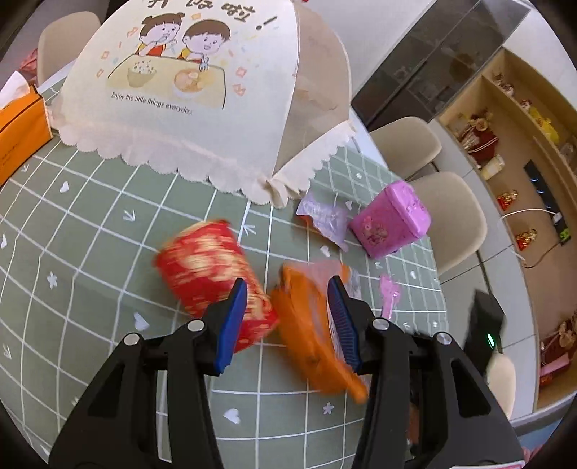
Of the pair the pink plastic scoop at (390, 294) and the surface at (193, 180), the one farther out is the pink plastic scoop at (390, 294).
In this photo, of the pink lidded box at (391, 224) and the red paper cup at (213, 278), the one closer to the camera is the red paper cup.
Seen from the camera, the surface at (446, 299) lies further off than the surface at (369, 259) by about 52 cm.
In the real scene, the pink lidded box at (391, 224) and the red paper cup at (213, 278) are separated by 22 cm, point to point.
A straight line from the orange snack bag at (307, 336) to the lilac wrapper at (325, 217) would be 18 cm long.
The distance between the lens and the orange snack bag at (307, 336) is 16 cm.
